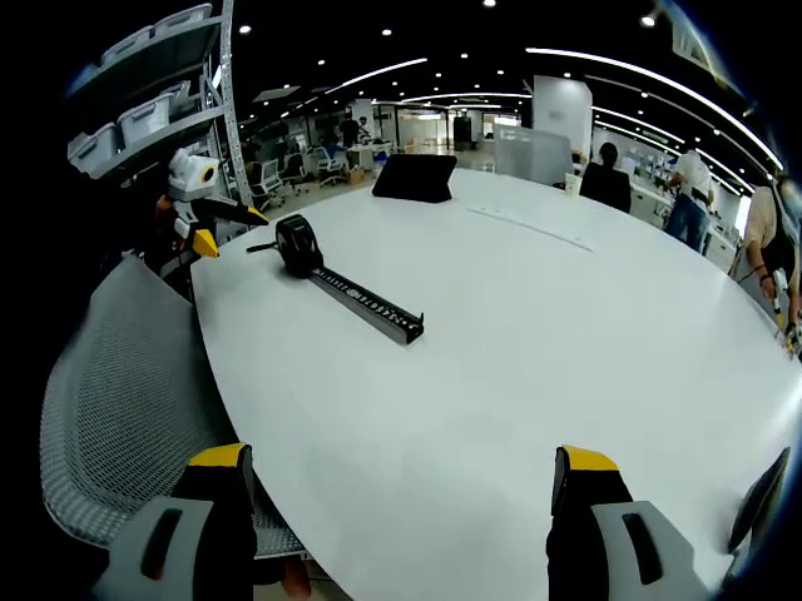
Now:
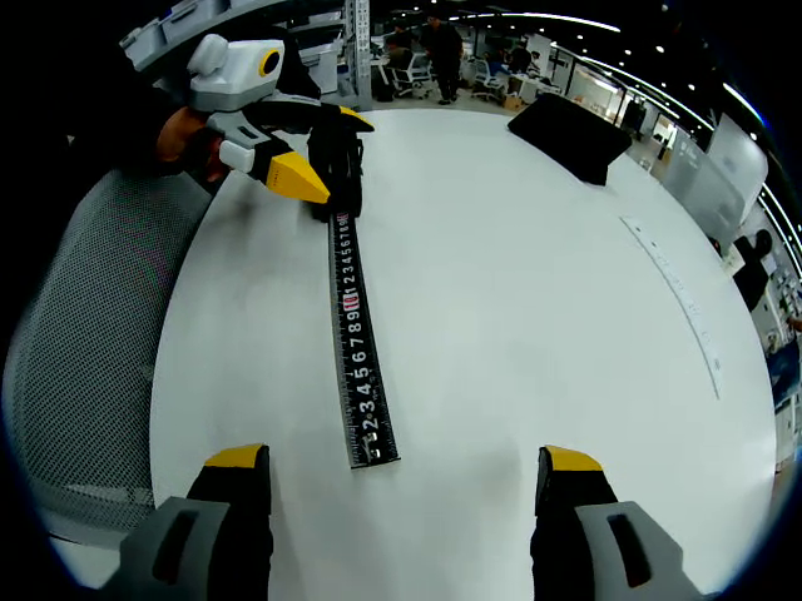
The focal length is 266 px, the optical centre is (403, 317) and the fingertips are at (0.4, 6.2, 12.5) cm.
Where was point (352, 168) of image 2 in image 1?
[297, 242]
